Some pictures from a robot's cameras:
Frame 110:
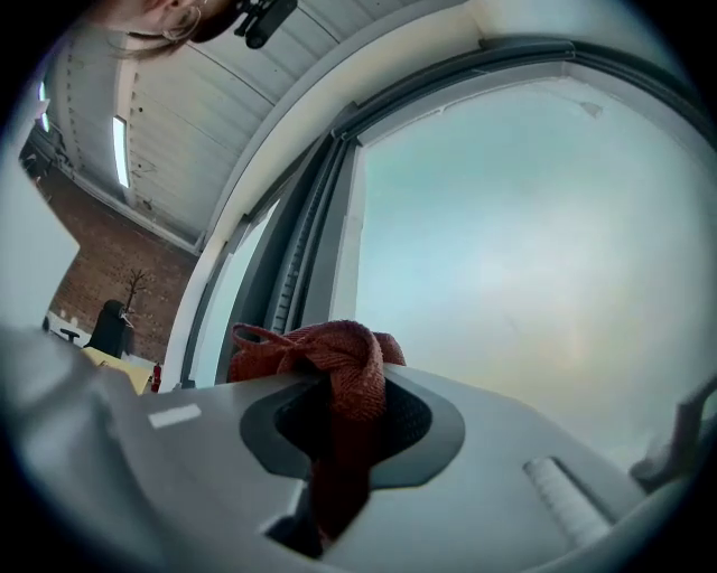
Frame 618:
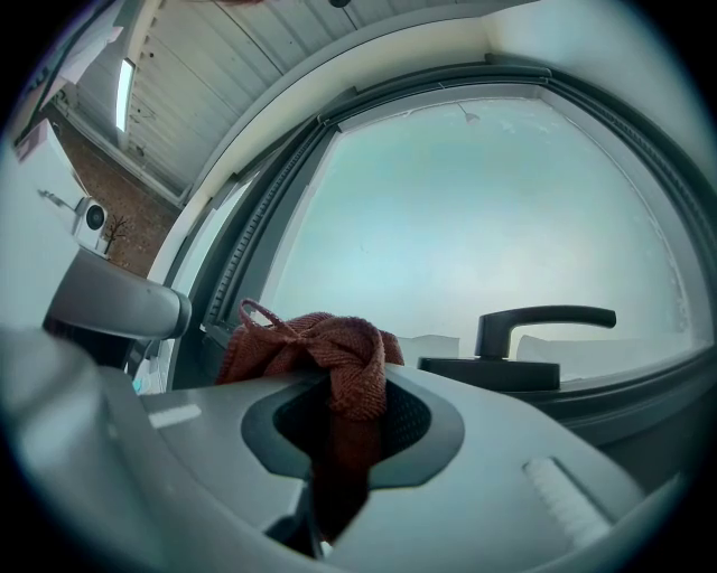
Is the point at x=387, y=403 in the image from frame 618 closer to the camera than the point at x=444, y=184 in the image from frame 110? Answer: yes
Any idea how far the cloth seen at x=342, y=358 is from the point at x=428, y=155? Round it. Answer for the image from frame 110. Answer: 15in
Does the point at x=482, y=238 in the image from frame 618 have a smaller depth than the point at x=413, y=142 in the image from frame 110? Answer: yes
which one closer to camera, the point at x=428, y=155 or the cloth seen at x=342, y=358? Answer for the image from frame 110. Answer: the cloth seen at x=342, y=358
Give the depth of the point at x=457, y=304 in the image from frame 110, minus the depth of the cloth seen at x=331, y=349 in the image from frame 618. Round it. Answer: 3in
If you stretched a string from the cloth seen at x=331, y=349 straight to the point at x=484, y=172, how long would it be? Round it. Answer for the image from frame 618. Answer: 13in
